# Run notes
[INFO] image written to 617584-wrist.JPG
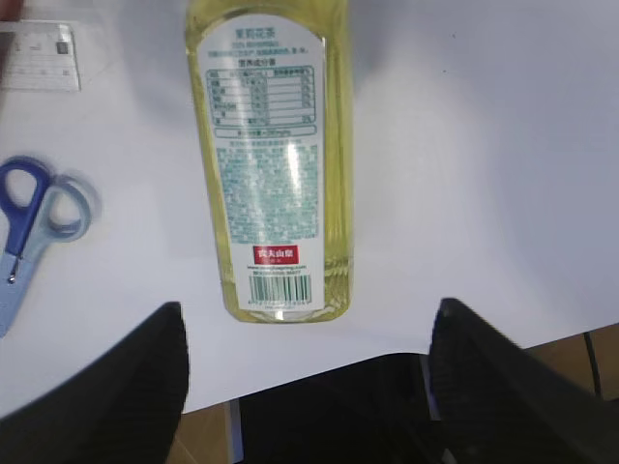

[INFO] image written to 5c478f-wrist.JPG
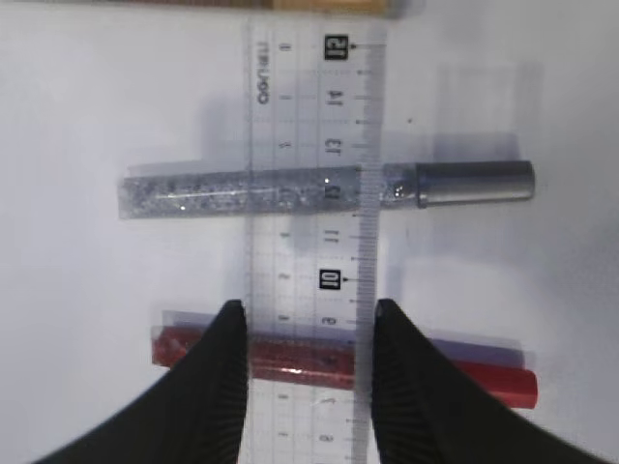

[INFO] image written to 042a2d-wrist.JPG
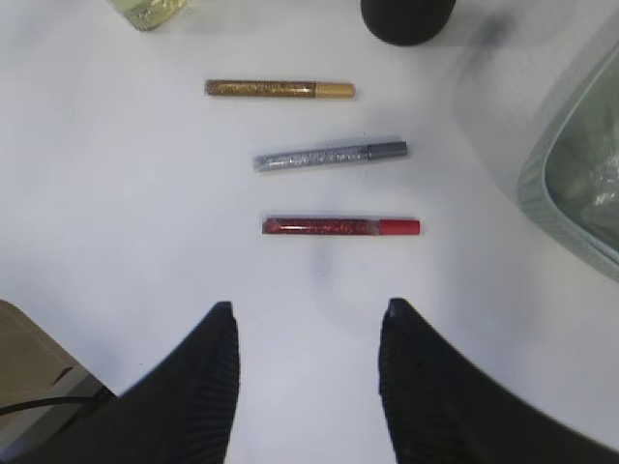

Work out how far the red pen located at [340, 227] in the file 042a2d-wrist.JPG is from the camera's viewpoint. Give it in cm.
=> Depth: 39 cm.
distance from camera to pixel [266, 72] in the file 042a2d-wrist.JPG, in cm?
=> About 43 cm from the camera.
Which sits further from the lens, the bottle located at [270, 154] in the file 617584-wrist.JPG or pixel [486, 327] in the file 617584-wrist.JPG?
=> That's the bottle located at [270, 154] in the file 617584-wrist.JPG.
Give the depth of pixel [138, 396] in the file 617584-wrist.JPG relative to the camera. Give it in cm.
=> 9 cm from the camera.
